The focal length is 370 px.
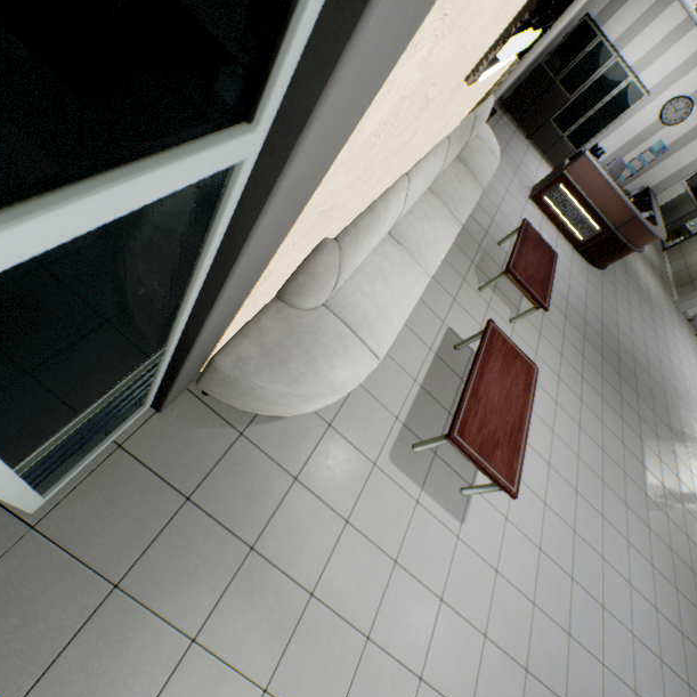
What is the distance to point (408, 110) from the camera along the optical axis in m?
1.52

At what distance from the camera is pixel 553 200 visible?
7404 mm

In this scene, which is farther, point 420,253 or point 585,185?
point 585,185

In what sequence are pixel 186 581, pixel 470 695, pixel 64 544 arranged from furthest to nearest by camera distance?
1. pixel 470 695
2. pixel 186 581
3. pixel 64 544

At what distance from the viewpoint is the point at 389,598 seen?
8.58ft

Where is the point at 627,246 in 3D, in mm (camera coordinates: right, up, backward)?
(5806, 2114, -7499)

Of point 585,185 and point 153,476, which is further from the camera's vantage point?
point 585,185

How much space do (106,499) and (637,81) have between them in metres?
11.6

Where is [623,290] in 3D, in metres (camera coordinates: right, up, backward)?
(6.50, 1.38, -8.54)

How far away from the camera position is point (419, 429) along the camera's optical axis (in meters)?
3.40

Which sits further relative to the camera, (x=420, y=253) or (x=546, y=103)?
(x=546, y=103)

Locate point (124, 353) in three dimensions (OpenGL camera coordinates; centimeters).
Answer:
(-72, -1, -119)

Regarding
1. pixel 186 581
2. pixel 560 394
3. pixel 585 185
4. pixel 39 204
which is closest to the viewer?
pixel 39 204

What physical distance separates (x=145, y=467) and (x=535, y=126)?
11009 millimetres

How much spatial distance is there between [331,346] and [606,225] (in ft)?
25.0

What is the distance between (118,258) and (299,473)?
220cm

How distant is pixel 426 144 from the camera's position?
358 centimetres

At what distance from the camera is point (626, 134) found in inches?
346

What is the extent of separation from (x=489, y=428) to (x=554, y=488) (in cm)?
177

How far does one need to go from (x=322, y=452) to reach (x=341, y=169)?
206 cm

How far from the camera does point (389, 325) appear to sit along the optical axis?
284 centimetres

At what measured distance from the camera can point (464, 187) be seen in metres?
4.55

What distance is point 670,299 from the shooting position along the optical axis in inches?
419
